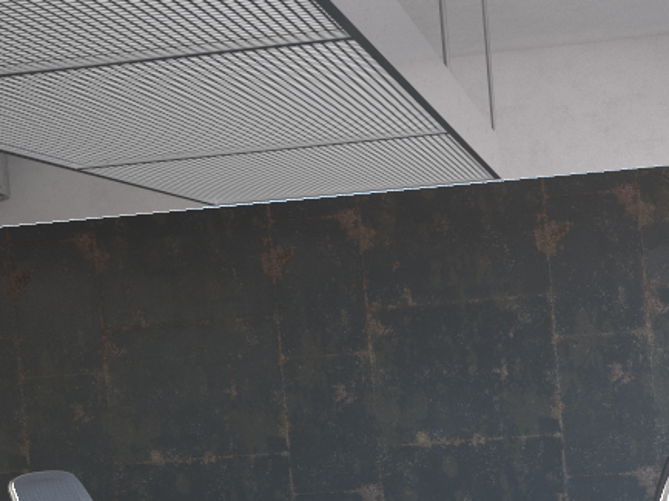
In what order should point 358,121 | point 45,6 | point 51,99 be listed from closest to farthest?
point 45,6, point 51,99, point 358,121

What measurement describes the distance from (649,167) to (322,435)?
2.72m

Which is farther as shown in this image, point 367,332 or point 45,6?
point 367,332

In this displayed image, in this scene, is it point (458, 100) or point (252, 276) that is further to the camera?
point (252, 276)

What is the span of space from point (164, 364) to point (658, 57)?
149 inches

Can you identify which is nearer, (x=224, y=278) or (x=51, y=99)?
(x=51, y=99)

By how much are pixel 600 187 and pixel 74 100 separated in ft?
17.8

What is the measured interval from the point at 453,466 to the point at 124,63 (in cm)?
597

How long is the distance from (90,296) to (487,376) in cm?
271

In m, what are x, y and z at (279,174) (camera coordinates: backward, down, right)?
(-5.69, -0.31, -0.22)

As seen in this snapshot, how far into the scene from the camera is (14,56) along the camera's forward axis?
10.3 feet

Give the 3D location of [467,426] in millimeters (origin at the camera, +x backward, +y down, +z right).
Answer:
(-8737, 1132, 858)

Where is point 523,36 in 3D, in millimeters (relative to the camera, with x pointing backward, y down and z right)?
(-8346, -1292, 1145)

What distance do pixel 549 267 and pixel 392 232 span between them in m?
1.04

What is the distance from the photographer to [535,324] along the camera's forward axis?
28.5ft

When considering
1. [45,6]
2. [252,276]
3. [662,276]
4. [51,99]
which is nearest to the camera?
[45,6]

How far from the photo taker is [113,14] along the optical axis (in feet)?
9.24

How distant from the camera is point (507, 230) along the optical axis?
28.7 ft

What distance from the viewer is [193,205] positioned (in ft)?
30.1

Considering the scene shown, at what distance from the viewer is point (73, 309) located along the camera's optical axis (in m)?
9.33

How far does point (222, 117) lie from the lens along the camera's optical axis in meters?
4.16

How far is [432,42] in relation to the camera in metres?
8.36

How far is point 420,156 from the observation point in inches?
213
